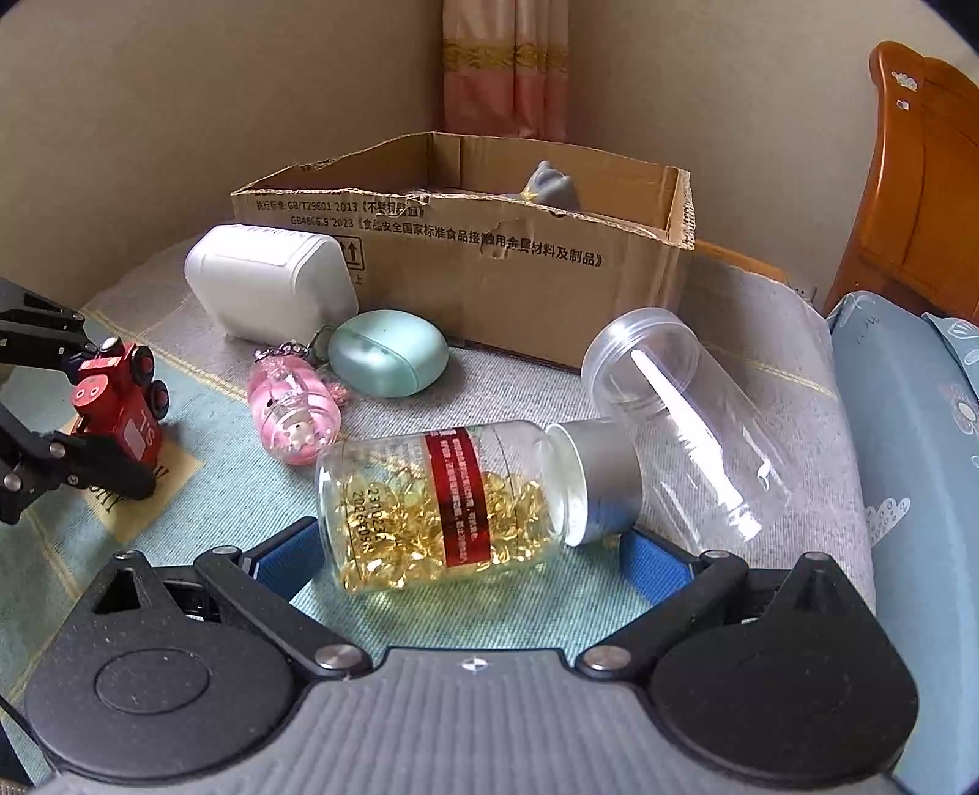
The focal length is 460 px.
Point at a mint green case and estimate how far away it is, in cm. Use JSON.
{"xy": [386, 352], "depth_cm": 19.9}
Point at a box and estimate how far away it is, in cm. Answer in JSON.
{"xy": [490, 269], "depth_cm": 19.8}
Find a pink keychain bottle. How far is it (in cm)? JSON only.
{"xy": [294, 413], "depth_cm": 16.1}
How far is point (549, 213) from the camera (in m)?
0.170
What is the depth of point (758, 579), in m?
0.080
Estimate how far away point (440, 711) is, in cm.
4.5
